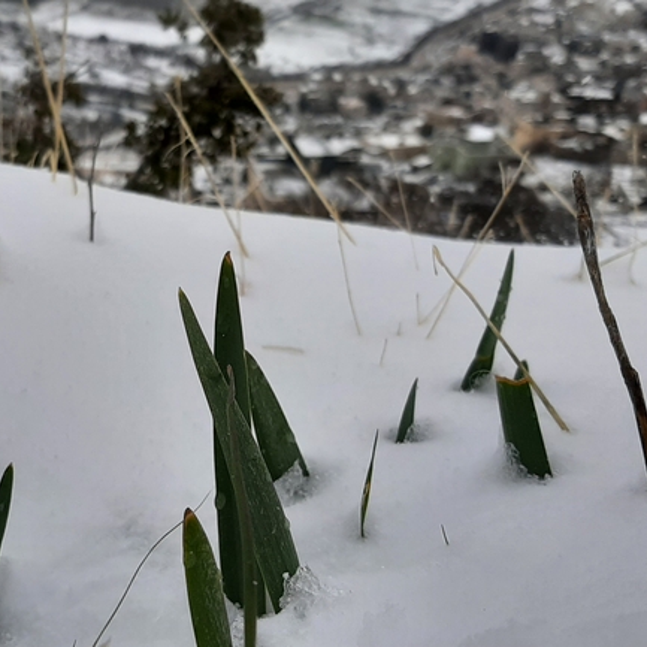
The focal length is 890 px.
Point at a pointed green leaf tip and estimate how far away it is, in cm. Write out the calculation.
Location: (241, 387)
Endpoints: (229, 253), (235, 602)
Apparent size = sqrt((235 - 229)**2 + (602 - 253)**2) = 349 px
Real size ~ 11.3 cm
Depth = focal length * real size / apparent size = 890 * 11.3 / 349 = 28.8 cm
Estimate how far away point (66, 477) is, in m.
0.399
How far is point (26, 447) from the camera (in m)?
0.416
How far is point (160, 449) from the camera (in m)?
0.420
